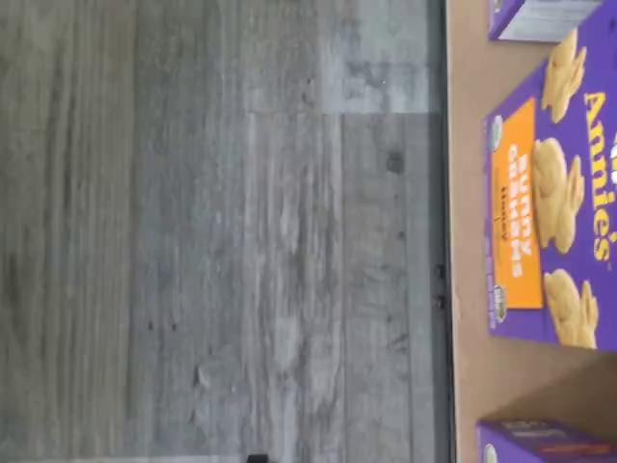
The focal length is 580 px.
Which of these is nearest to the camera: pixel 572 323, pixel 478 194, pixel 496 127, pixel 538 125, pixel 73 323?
pixel 572 323

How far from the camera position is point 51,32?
0.44 metres

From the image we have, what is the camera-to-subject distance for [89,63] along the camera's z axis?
1.439ft

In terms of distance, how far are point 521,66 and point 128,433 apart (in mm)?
363

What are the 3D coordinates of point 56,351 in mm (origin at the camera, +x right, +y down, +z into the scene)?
(-184, 77, 413)

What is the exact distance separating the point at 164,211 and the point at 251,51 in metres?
0.14

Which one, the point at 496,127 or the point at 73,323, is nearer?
the point at 496,127

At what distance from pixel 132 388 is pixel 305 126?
227mm

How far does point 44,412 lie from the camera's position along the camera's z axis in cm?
40.8

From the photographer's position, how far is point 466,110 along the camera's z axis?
378 mm

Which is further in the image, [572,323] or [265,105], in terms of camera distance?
[265,105]

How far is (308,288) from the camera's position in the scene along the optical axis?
16.80 inches

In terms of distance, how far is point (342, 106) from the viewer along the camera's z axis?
1.457 ft

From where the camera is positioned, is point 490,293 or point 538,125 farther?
point 490,293

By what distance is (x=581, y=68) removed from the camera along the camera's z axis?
0.797 feet

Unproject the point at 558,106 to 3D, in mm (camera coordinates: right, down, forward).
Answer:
(108, -61, 262)

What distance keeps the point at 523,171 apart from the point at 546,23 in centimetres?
11.5

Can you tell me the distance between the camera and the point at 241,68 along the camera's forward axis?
44.4 cm

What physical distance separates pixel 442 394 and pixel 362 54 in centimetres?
26.2

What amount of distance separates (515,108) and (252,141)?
0.648 feet

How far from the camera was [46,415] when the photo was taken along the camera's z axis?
40.7cm

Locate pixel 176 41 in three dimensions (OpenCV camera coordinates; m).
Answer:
(-0.106, -0.151, 0.444)

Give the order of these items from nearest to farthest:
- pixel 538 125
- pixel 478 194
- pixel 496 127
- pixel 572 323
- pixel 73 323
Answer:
pixel 572 323 < pixel 538 125 < pixel 496 127 < pixel 478 194 < pixel 73 323
